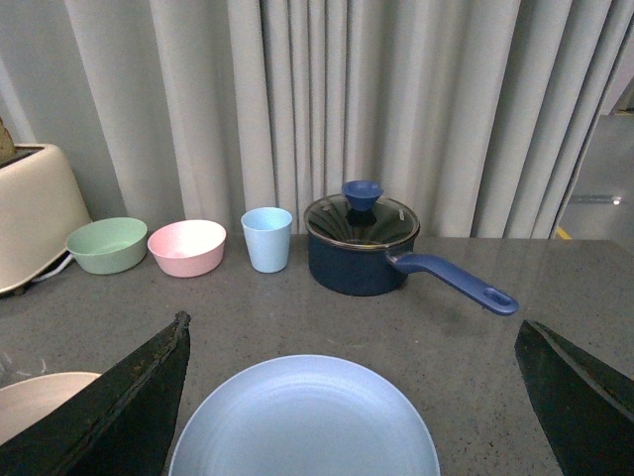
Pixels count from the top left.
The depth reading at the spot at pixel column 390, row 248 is 0.518 m.
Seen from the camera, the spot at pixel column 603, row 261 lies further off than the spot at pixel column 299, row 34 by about 0.116 m.
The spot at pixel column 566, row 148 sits 0.617 m from the camera.
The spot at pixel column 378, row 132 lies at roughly 0.654 m from the camera.
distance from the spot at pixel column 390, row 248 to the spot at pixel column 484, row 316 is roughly 0.157 m
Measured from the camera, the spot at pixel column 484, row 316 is 0.525 m away.
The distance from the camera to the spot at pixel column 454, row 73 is 0.604 m.
